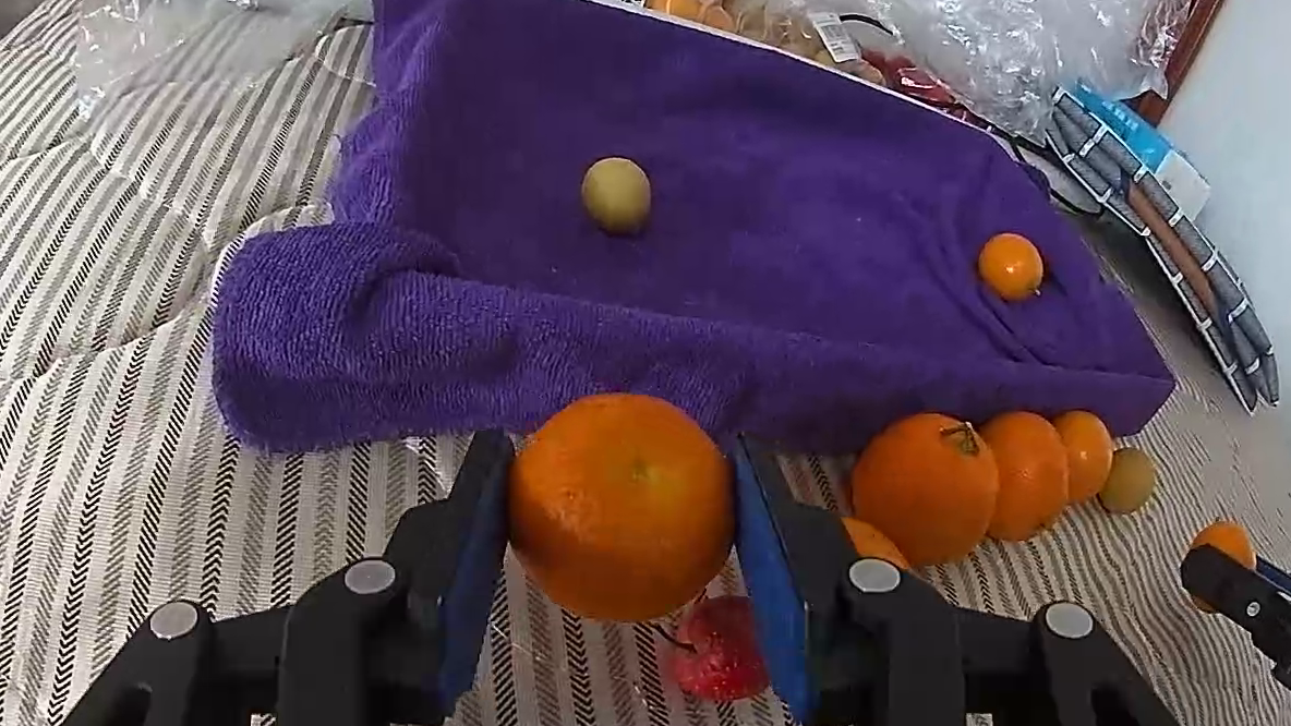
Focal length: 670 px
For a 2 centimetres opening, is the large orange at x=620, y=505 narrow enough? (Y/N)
N
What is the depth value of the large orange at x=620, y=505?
10.0 centimetres
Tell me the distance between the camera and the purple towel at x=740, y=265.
23.6 centimetres
